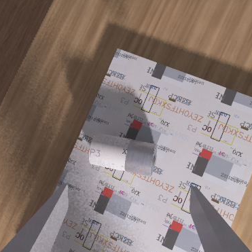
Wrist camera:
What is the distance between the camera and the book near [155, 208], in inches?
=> 9 inches
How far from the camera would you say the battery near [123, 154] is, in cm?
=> 22 centimeters
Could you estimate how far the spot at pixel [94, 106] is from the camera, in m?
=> 0.25 meters
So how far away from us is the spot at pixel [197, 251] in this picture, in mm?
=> 223 millimeters
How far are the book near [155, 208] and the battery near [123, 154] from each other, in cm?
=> 5 centimeters
